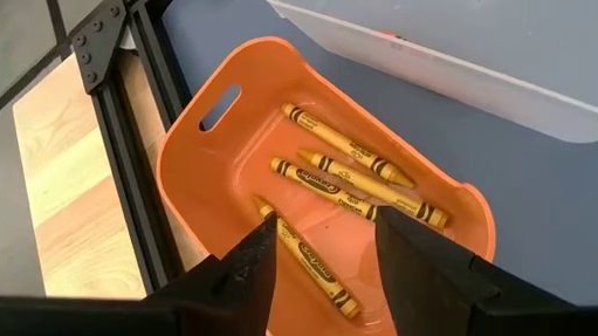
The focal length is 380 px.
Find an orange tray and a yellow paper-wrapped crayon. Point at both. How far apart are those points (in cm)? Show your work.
Orange tray: at (214, 171), depth ≈ 23.9 cm
Yellow paper-wrapped crayon: at (350, 177), depth ≈ 21.5 cm
Gap across the image ≈ 8.1 cm
Depth gap = 23.9 - 21.5 = 2.4 cm
Straight-line distance = √(gap across the image² + depth gap²) = √(8.1² + 2.4²) = 8.4 cm
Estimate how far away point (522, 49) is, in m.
0.198
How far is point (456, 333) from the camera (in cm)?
6.4
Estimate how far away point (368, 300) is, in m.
0.205
